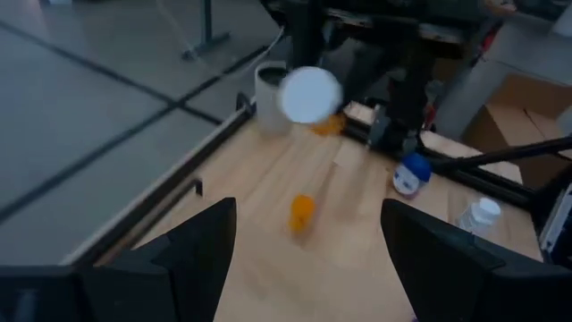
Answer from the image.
Q1. Jaw opening for the white cap at 310,88? Measure in centimeters. Digits only.
A1. 5.0

Q2. How far does the camera sit from the white cap at 310,88? Measure in centimeters. Digits only.
A2. 22.1

